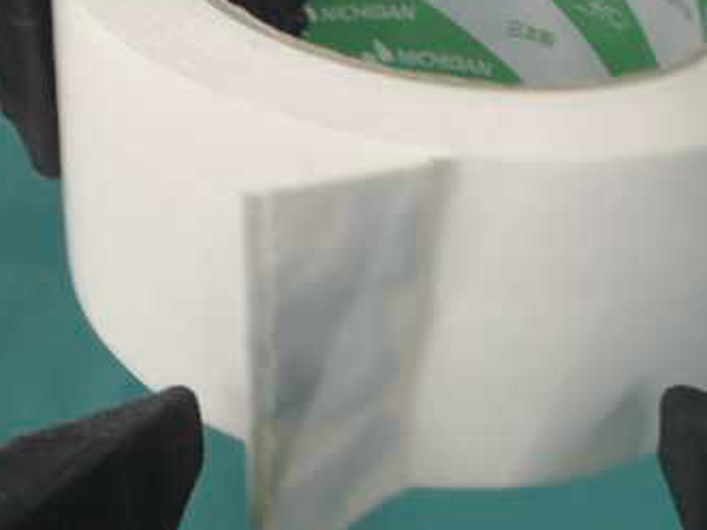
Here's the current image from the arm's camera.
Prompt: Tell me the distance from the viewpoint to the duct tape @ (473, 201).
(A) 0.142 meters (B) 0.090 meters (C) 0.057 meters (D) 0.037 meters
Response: A

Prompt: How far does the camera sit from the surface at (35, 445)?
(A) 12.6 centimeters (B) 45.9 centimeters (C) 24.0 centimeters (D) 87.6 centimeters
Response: A

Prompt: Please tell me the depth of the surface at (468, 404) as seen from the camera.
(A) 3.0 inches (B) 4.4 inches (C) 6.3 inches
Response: C

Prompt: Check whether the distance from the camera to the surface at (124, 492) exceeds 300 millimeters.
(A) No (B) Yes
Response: A

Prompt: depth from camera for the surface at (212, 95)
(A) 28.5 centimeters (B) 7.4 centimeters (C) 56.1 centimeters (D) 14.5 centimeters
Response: D

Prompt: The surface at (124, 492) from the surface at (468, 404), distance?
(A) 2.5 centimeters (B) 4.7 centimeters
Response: B

